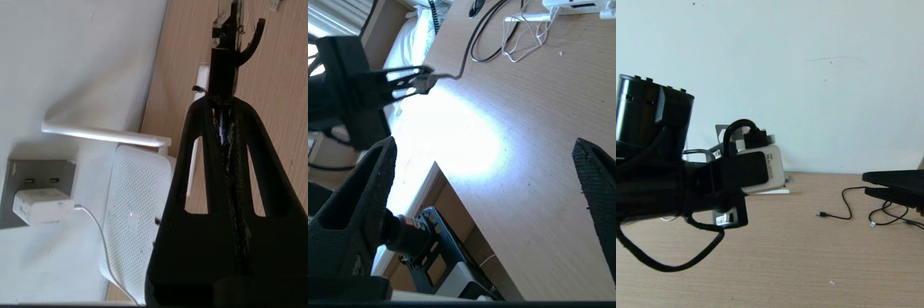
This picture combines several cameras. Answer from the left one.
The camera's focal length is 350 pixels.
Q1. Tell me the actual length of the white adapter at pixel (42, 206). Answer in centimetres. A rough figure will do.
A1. 7 centimetres

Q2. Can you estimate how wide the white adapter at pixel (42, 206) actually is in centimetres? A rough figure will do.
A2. 4 centimetres

